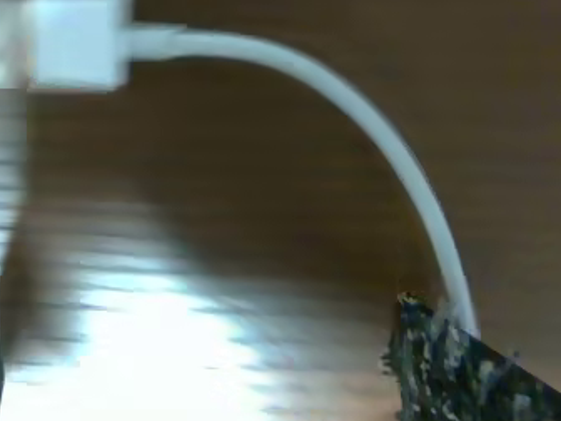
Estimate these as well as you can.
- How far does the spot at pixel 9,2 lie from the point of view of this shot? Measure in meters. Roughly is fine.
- about 0.07 m
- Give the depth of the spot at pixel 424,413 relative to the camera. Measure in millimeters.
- about 88 mm
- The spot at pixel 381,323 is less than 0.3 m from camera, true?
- yes
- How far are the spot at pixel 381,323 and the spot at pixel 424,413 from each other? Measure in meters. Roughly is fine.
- about 0.02 m
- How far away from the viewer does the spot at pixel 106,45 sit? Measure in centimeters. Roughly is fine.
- about 8 cm
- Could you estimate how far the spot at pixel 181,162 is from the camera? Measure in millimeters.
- about 88 mm
